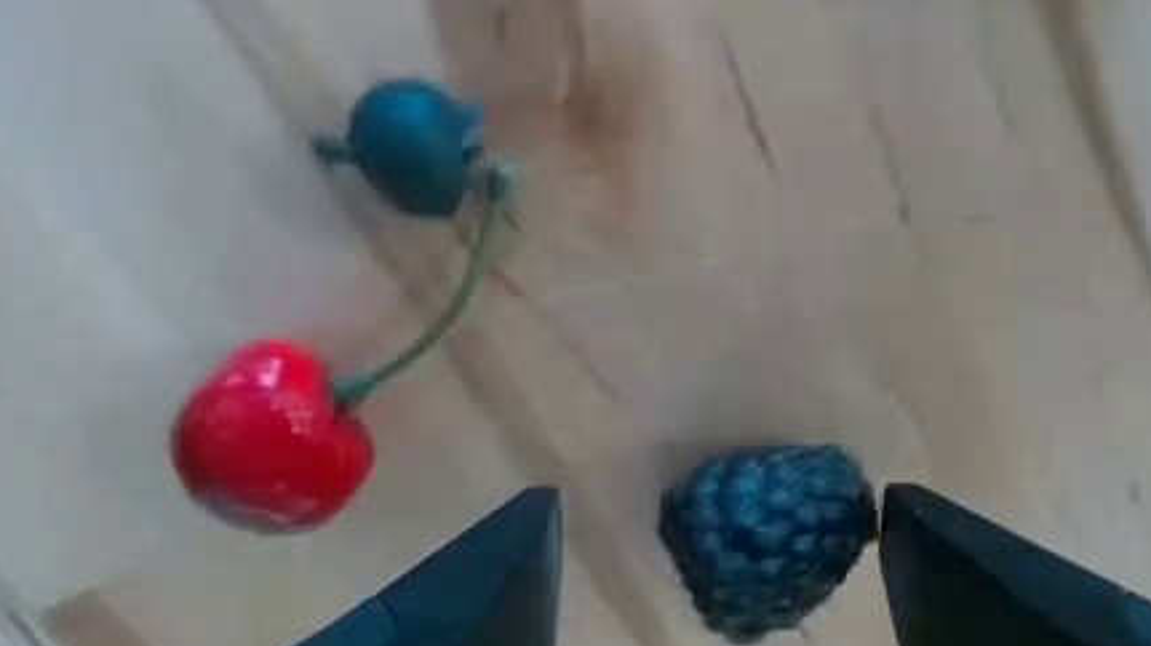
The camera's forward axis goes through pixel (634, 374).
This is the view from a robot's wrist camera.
1. Find the red cherry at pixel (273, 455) in the camera frame (x right, y down, z forward) and report its coordinates in mm.
-44, 9, 100
2. Give three numbers, x, y, z, in mm: the position of the small dark bumpy berry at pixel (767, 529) relative to the camera, with axes x right, y down, z forward.
13, 18, 104
